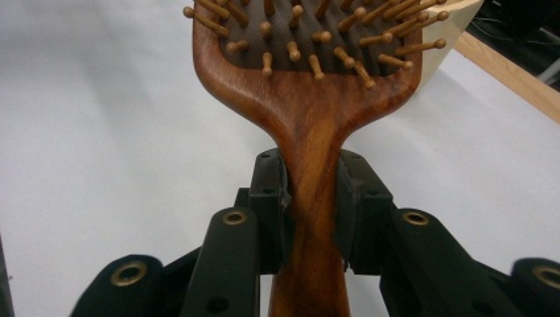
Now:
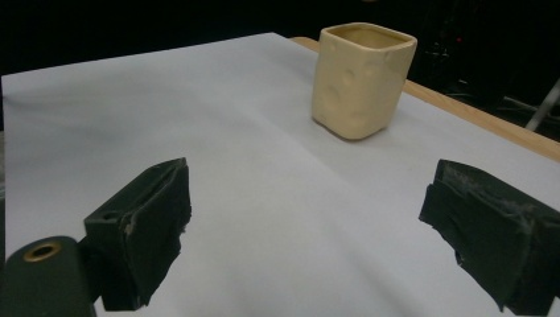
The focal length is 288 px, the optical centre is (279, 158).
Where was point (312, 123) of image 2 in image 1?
hidden
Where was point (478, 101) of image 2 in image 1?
[508, 30]
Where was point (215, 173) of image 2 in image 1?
[225, 141]
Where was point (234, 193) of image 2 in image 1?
[245, 168]
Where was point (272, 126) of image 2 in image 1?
hidden
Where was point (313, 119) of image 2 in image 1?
hidden
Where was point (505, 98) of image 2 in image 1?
[540, 29]
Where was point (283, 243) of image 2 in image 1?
hidden
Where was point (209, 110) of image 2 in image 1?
hidden
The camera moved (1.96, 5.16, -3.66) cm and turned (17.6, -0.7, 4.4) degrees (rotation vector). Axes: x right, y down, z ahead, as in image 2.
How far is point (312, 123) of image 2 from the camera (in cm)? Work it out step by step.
In image 1: hidden, so can't triangulate
Depth by eye ≈ 36.9 cm
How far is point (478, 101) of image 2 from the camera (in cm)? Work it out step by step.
In image 1: (508, 30)
Lens distortion: small
Without the rotation = (508, 30) rotated by (-17.6, 0.7, -4.4) degrees = (487, 110)
Shift in x = 487 - 478 = 9 px, too small to triangulate
Depth by eye ≈ 168.0 cm
